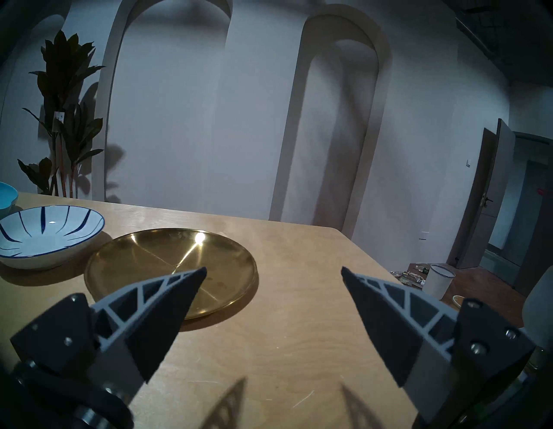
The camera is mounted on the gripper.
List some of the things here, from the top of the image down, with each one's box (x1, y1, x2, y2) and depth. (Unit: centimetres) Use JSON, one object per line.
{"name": "gold metal plate", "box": [84, 228, 258, 319], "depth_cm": 27.4}
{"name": "white trash bin", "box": [422, 264, 455, 300], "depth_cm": 166.4}

